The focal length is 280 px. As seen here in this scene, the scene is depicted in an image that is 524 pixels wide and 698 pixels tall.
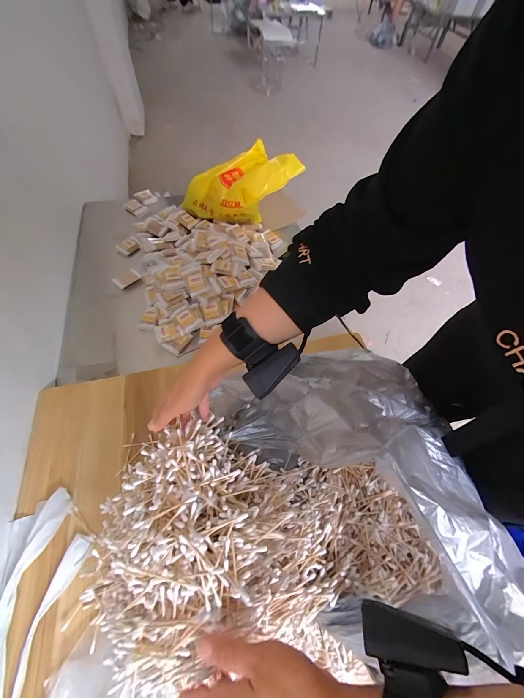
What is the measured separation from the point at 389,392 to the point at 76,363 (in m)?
0.74

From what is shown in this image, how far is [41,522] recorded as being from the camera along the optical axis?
46.1 centimetres

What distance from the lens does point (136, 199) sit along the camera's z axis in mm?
1137

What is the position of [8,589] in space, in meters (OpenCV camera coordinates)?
(-0.392, 0.373, 0.426)

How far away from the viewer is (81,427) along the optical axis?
1.905 ft

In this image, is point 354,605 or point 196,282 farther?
point 196,282

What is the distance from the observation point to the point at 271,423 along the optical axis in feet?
1.41

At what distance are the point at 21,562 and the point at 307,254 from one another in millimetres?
626

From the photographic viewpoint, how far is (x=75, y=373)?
0.70 m

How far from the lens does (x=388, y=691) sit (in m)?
0.20

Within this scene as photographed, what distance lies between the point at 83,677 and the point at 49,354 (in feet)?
1.96

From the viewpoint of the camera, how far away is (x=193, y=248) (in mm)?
858

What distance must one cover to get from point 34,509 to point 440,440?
2.353ft

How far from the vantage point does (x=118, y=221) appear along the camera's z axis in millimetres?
1038

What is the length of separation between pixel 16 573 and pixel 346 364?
2.058 ft

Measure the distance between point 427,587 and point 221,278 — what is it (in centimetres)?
75.3

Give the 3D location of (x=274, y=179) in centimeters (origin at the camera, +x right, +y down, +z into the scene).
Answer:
(4.1, -57.5, 93.3)

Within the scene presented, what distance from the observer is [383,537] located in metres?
0.42

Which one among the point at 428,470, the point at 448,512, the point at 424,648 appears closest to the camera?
the point at 424,648

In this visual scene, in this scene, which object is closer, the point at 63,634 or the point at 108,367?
the point at 63,634

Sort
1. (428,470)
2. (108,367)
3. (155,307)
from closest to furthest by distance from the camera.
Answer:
(428,470), (108,367), (155,307)

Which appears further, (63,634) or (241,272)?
(241,272)

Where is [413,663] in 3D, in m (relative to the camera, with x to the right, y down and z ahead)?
(0.111, 0.230, 0.201)
